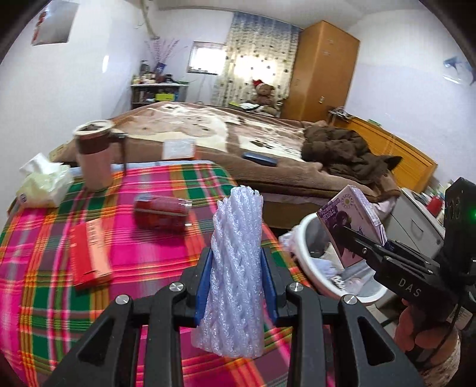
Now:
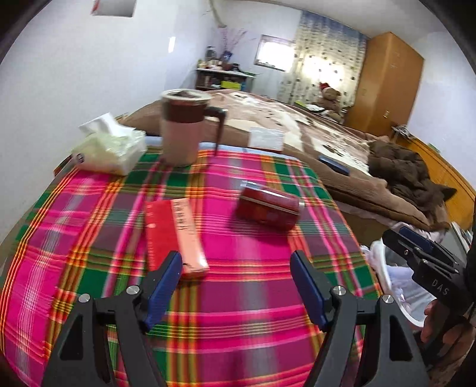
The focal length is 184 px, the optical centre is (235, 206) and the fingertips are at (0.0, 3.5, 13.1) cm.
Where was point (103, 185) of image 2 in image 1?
[42, 218]
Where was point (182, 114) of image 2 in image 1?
[90, 146]
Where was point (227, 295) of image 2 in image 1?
[130, 293]
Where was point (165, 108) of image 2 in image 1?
[77, 143]
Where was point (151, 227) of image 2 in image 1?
[73, 247]
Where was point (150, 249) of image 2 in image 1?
[73, 265]
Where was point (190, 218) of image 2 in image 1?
[100, 234]
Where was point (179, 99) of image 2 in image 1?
[86, 133]
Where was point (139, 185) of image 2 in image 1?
[68, 213]
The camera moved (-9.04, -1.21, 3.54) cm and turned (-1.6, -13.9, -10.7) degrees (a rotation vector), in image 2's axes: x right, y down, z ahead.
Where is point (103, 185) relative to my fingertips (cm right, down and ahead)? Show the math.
In image 1: (42, 218)
Lens distortion: too large to triangulate
Depth: about 25.0 cm
Right of the camera: about -22.3 cm
Down from the camera: about -3.6 cm
From the fingertips = (right, down, depth) - fingertips = (-22.3, -3.6, 25.0) - (0.0, 3.5, 13.1) = (-22.3, -7.1, 11.9) cm
If I closed now, would that point be between the fingertips? no
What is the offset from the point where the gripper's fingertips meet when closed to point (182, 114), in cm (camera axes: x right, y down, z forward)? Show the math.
In image 1: (90, 146)
Lens distortion: too large to triangulate
Depth: about 25.7 cm
Right of the camera: about -8.4 cm
Down from the camera: about -14.6 cm
From the fingertips = (right, down, depth) - fingertips = (-8.4, -14.6, 25.7) - (0.0, 3.5, 13.1) = (-8.4, -18.1, 12.6) cm
If I closed now, would that point be between the fingertips? no
